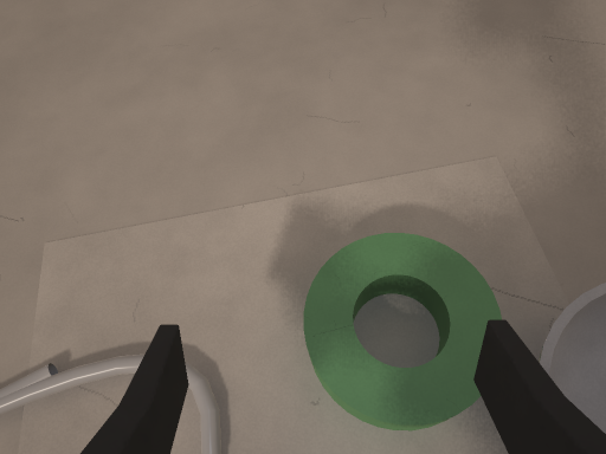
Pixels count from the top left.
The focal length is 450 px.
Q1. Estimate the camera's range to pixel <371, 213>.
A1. 19.2 cm

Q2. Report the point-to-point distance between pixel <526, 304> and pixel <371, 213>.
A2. 6.9 cm

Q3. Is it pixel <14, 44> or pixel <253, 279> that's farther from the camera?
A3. Pixel <14, 44>

